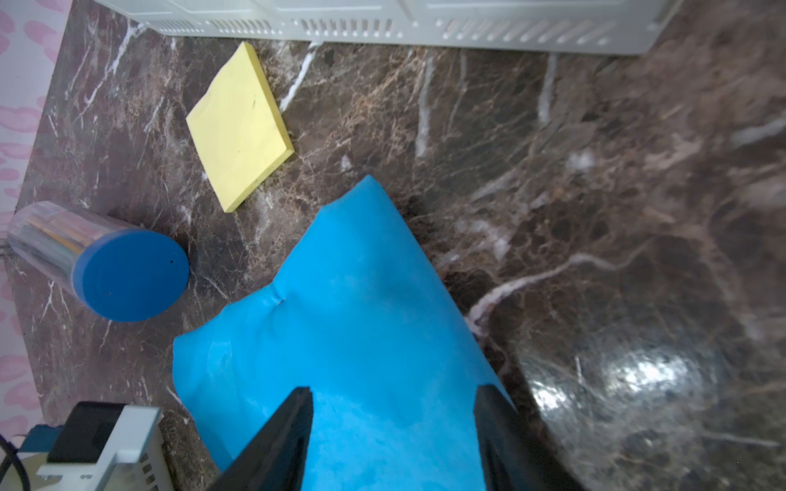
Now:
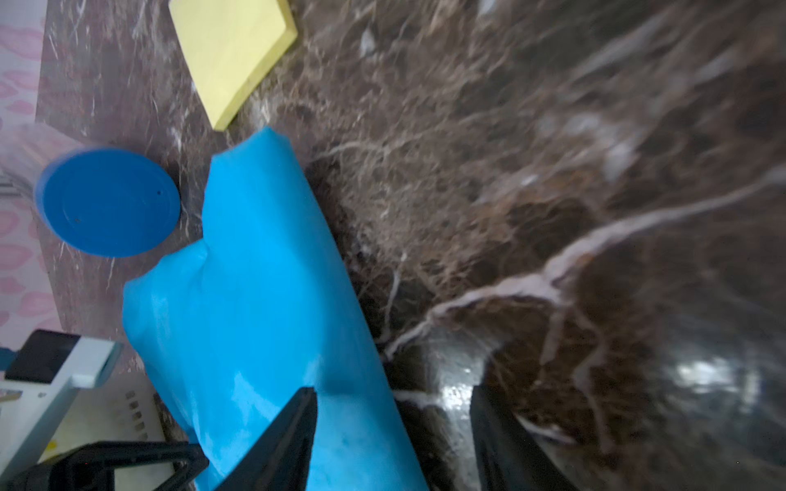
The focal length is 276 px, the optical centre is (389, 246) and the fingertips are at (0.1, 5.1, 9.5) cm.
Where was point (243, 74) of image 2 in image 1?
[253, 176]
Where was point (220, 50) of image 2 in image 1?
[232, 156]
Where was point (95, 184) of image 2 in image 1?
[123, 262]
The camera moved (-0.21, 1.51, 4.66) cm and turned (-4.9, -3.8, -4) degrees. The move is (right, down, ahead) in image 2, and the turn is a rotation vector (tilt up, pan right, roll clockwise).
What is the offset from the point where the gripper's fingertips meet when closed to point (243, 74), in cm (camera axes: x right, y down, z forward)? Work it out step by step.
Same point in image 1: (253, 176)
Lens distortion: small, but non-square pixels can throw off triangulation
Estimated depth ~ 13.9 cm
Right of the camera ~ -7.4 cm
Down from the camera ~ -8.1 cm
Offset = (right, down, depth) - fingertips = (-7.4, -8.1, 13.9) - (0.1, 5.1, 9.5) = (-7.5, -13.2, 4.4) cm
Would the fingertips close on that exact spot? no
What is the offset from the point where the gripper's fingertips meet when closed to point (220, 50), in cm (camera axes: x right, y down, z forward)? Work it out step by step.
Same point in image 1: (232, 156)
Lens distortion: small
Without the rotation = (232, 156) rotated by (4.9, 3.8, 4) degrees = (258, 122)
Disparity in y = 122 - 50 = 72 px
Pixels from centre = 122 - 246 = -124 px
Depth = (focal length * move down - pixels from centre * move ahead) / disparity = (276 * 1.51 - (-124) * 4.66) / 72 = (416.76 - (-577.84)) / 72 = 994.6 / 72 = 13.8 cm
Right of the camera ~ -8.5 cm
Down from the camera ~ -9.2 cm
Offset = (right, down, depth) - fingertips = (-8.5, -9.2, 13.8) - (0.1, 5.1, 9.5) = (-8.6, -14.3, 4.3) cm
Would the fingertips close on that exact spot? no
